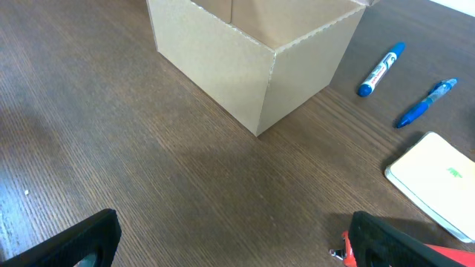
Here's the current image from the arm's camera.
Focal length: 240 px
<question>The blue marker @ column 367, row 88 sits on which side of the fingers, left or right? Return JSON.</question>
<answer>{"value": "right"}</answer>
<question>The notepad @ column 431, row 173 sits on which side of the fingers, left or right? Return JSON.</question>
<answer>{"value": "right"}</answer>
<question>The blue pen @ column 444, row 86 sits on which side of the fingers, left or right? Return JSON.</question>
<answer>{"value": "right"}</answer>
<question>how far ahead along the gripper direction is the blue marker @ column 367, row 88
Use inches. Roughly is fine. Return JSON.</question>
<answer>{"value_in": 8}</answer>
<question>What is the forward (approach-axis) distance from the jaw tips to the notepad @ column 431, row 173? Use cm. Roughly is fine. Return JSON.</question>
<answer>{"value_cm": 12}</answer>
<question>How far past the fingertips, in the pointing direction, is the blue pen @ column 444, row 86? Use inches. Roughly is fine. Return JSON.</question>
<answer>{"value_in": 9}</answer>
